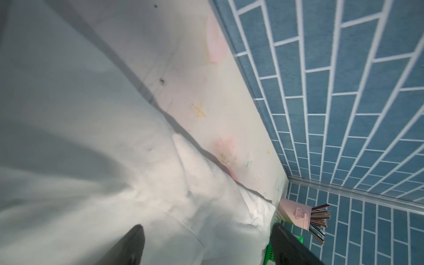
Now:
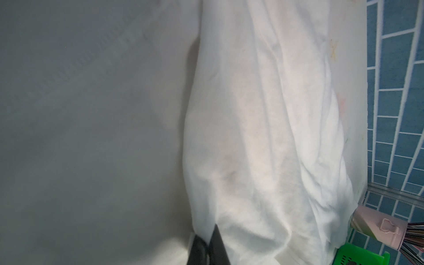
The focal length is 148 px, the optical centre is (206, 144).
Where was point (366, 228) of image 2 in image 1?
[287, 217]
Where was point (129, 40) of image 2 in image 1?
out of view
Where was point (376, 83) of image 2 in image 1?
[268, 109]
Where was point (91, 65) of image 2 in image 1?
out of view
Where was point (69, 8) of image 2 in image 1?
out of view
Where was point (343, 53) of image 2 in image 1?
[215, 106]
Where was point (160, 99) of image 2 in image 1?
out of view
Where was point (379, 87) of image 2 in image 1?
[271, 112]
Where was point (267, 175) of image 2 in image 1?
out of view
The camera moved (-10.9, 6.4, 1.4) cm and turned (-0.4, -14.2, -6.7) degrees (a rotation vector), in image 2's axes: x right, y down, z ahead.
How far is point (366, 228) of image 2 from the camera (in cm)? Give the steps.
In image 1: (287, 217)
Lens distortion: small, but non-square pixels can throw off triangulation
Depth by eye ~ 51.6 cm
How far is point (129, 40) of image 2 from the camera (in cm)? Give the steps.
In image 1: out of view, so can't triangulate
Depth by eye ~ 6.1 cm
